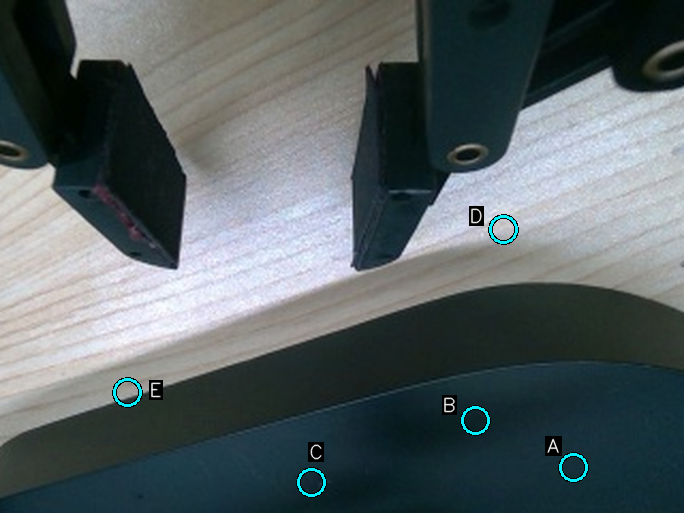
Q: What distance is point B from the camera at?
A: approximately 146mm
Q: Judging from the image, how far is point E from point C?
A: approximately 71mm
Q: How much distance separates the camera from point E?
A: approximately 149mm
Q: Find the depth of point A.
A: approximately 154mm
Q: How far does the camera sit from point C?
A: approximately 164mm
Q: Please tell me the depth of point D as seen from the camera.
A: approximately 116mm
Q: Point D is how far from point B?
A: approximately 64mm
